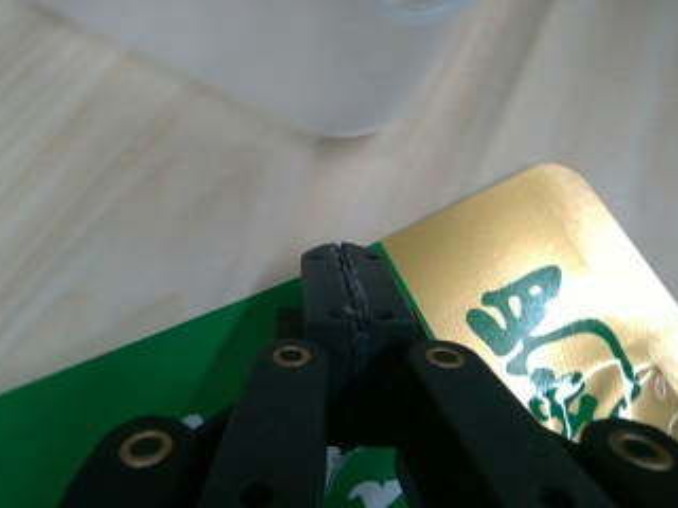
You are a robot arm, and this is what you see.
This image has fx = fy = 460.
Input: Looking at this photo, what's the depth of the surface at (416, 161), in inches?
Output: The surface at (416, 161) sits about 5.2 inches away.
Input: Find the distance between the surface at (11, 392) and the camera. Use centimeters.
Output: Depth: 9.7 centimeters.
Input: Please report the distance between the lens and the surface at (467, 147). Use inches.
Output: The surface at (467, 147) sits about 5.4 inches away.
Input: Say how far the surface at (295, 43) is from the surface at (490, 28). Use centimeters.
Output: The distance is about 6.5 centimeters.
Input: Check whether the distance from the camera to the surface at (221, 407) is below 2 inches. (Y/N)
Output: N
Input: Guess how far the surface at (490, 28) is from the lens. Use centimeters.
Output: Approximately 15.5 centimeters.
